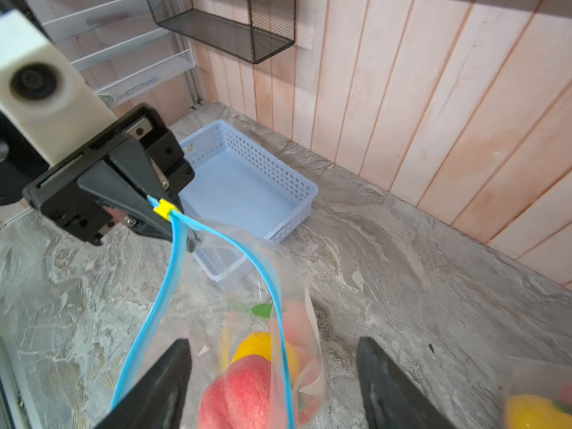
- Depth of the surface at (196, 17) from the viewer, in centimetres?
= 56.4
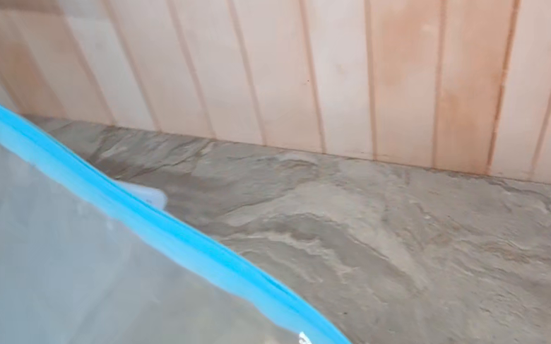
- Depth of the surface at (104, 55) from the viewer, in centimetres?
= 65.2
